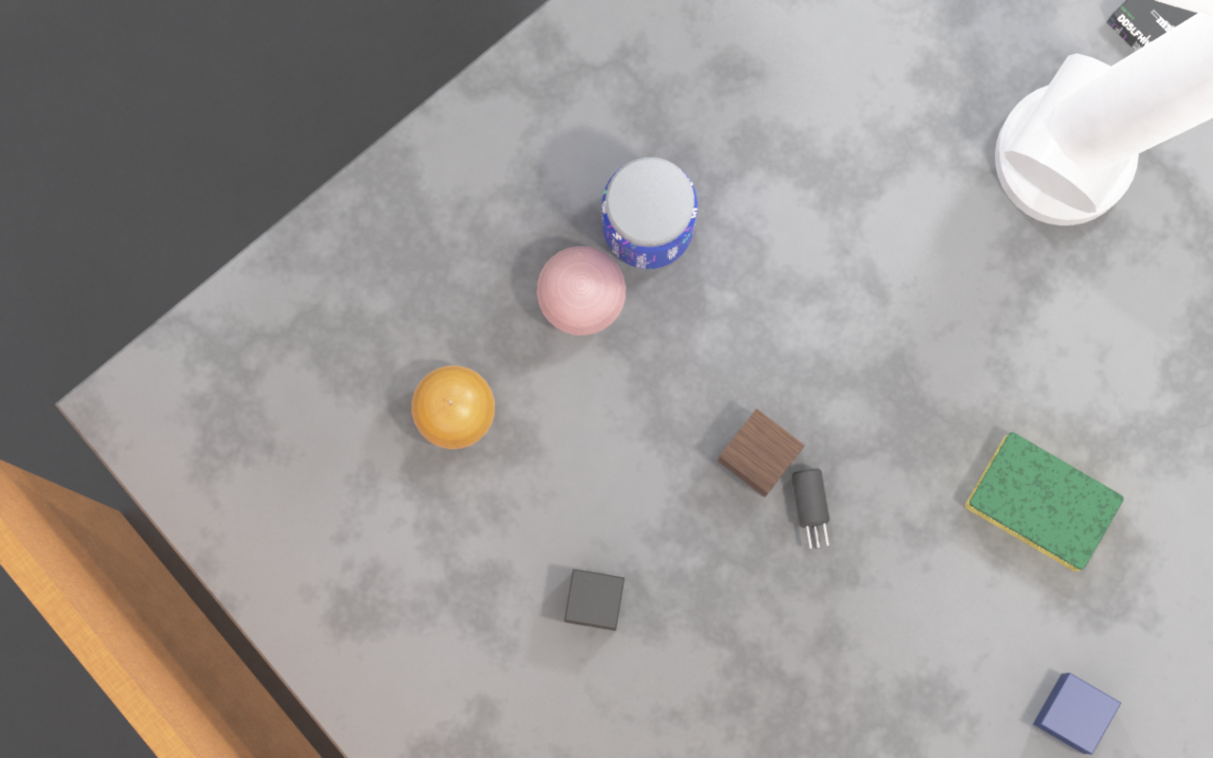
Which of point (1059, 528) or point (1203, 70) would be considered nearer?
point (1203, 70)

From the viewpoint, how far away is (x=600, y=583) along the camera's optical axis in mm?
2293

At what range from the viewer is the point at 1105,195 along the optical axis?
2255mm

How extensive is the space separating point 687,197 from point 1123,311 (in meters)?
0.358

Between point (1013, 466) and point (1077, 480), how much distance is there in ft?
0.158

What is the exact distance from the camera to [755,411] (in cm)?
230.0

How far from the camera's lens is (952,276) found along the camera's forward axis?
7.732 ft

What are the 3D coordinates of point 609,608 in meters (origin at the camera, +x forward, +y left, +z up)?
(2.290, -0.002, -0.170)

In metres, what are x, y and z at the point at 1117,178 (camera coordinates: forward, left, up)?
(2.260, -0.372, 0.146)

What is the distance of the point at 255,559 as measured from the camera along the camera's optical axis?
7.658 ft

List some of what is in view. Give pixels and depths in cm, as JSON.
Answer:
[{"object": "cube", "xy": [760, 453], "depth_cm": 229.7}, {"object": "block", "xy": [1077, 713], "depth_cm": 227.6}]

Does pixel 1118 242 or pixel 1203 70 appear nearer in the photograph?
pixel 1203 70

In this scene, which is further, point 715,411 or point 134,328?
point 134,328

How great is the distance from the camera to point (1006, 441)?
2309mm

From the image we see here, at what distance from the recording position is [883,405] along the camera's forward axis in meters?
2.346

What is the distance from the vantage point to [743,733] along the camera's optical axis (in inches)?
91.28

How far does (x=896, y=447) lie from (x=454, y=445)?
334mm

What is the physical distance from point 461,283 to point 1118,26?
53.6cm
